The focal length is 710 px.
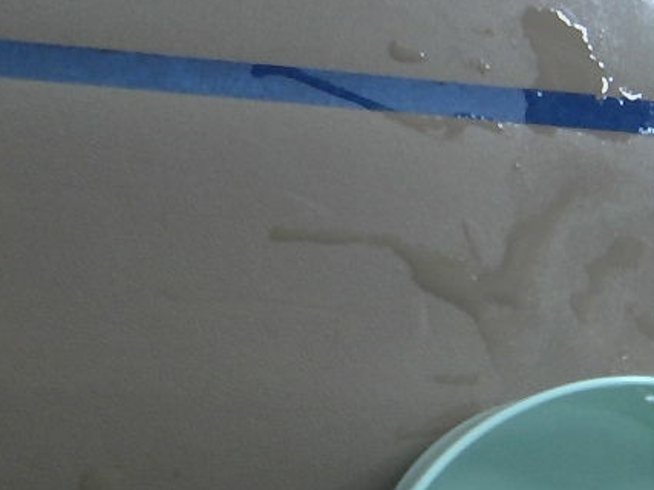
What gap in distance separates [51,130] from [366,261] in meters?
0.085

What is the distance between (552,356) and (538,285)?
1.9 cm

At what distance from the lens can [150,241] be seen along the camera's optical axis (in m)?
0.179

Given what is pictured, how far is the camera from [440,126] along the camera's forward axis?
0.618ft

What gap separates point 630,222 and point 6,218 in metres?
0.161

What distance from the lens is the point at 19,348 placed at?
17.4cm

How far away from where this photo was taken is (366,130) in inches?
7.34

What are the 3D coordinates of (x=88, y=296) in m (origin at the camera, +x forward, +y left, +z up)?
(0.176, 0.058, -0.012)

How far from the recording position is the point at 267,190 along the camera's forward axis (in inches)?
7.19

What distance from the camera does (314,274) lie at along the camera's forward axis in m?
0.182

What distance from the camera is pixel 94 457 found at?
0.173 metres

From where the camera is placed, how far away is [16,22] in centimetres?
17.9

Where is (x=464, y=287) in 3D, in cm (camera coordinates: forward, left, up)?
(18.6, -3.6, -1.1)

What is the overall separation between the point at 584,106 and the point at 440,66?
0.042 metres

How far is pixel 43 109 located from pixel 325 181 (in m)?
0.072

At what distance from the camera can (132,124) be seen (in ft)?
0.592

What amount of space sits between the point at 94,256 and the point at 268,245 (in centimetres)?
4.2

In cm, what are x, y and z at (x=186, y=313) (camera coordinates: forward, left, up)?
(17.8, 3.5, -1.7)
